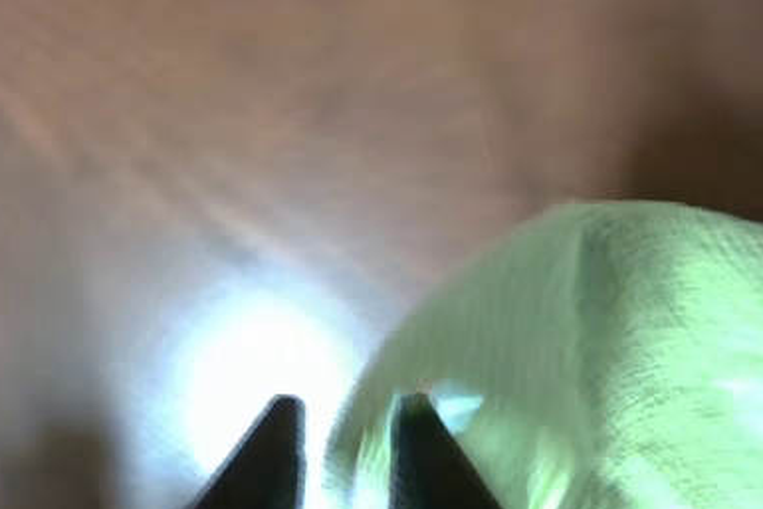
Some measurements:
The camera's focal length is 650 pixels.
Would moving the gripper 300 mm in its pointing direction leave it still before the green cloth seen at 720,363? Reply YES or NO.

NO

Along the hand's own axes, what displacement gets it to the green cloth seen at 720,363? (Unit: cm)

12.5 right, 6.5 down and 10.3 forward

